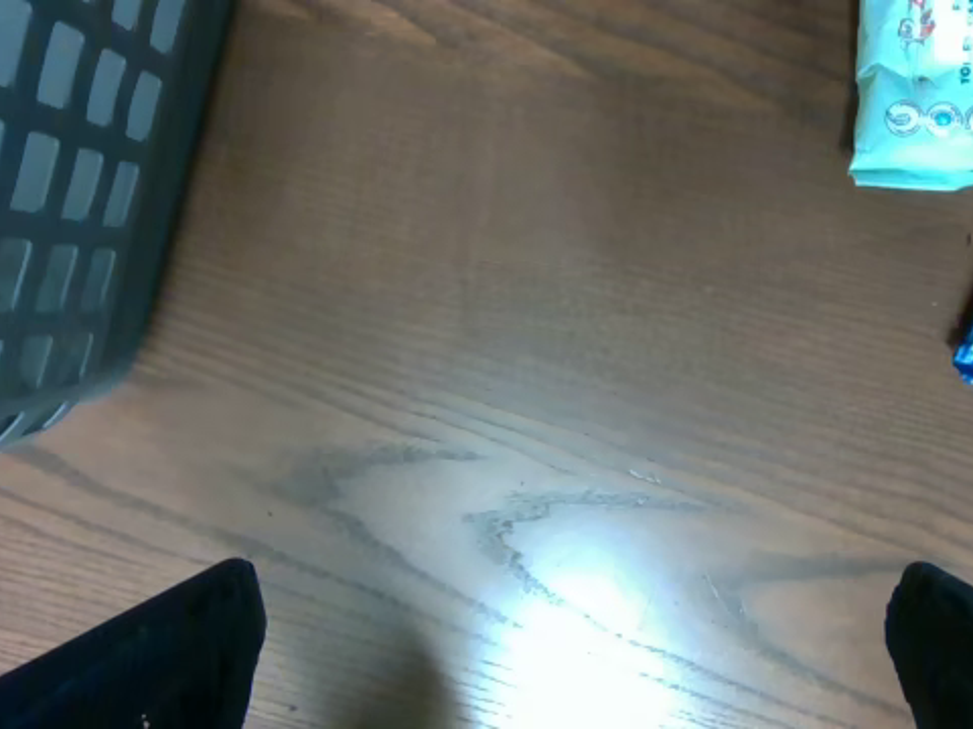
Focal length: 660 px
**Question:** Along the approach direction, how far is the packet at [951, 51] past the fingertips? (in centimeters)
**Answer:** Something like 21.4cm.

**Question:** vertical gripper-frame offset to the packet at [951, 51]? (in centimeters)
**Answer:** Jog 7.1cm up.

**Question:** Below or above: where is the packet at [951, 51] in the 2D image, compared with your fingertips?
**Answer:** In the 2D image, the packet at [951, 51] is above the fingertips.

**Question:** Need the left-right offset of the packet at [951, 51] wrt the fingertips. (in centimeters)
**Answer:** It comes to 15.1cm to the right.

